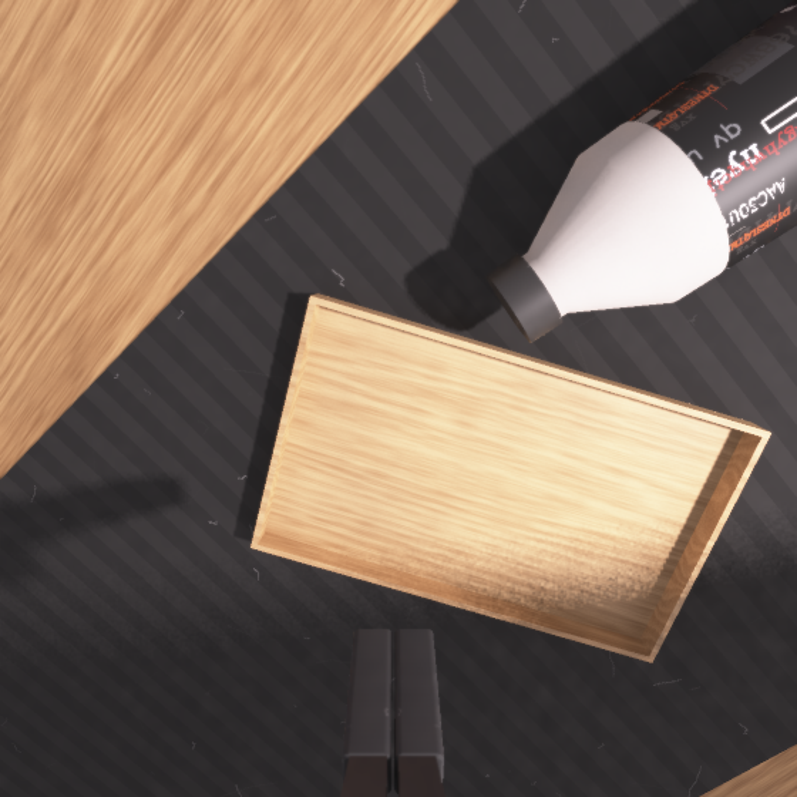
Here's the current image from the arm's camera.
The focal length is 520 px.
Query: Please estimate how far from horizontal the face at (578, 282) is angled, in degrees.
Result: 31°.
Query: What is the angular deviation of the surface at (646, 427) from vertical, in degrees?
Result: 90°.
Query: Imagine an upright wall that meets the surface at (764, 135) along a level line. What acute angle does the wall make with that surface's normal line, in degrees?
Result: 9°.
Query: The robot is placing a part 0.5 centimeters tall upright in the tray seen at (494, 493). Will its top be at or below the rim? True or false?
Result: True.
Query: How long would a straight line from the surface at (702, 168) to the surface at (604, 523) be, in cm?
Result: 15.4 centimeters.
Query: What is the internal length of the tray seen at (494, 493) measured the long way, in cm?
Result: 19.1 centimeters.
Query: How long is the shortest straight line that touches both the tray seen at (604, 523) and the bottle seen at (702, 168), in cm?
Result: 1.3 centimeters.
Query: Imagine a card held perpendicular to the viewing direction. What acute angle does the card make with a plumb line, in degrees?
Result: 74°.
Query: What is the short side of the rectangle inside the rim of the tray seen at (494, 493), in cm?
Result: 11.5 centimeters.
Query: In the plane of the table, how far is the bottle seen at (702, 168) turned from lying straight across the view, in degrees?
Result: 35°.
